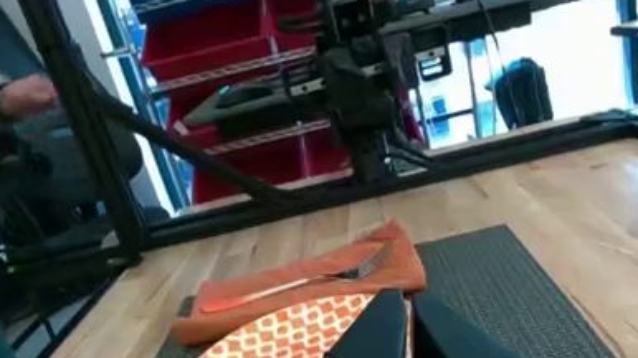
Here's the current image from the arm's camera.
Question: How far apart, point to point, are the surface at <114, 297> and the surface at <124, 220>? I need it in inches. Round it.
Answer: Around 6 inches.

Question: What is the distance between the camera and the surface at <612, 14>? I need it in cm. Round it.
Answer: Around 387 centimeters.

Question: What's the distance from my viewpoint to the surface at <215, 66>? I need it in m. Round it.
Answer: Around 2.70 meters.

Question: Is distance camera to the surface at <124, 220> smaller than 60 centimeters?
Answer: No.

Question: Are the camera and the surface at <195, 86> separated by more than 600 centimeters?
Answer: No.

